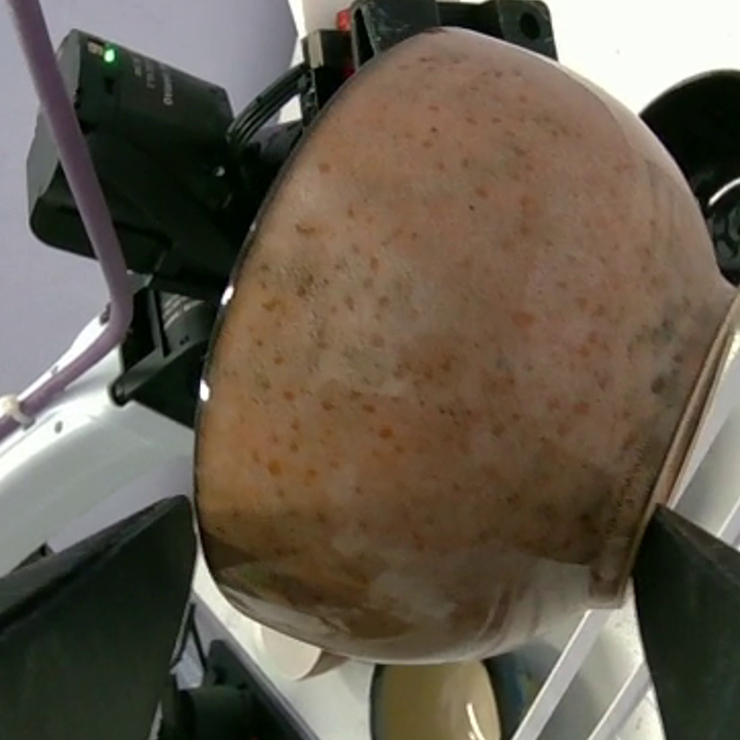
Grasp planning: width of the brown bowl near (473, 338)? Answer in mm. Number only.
76
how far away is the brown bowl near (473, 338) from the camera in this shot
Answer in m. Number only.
0.113
